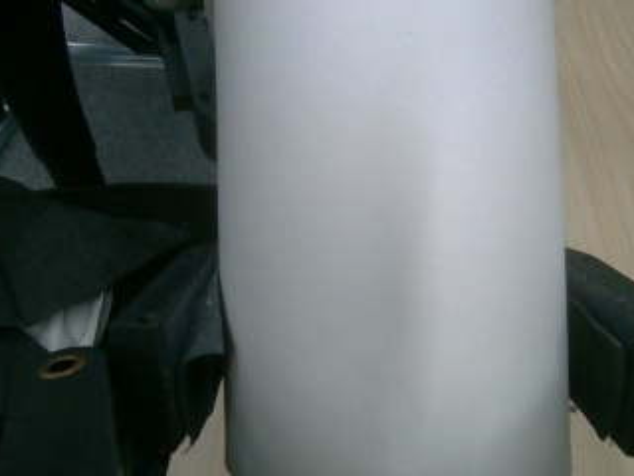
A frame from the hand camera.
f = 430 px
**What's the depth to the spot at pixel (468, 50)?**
About 6.3 cm

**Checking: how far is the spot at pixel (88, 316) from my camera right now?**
About 30.8 cm

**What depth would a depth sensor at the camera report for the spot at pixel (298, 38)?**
About 6.5 cm

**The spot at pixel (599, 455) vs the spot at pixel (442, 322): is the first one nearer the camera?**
No

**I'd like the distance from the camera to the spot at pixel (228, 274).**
About 7.7 cm

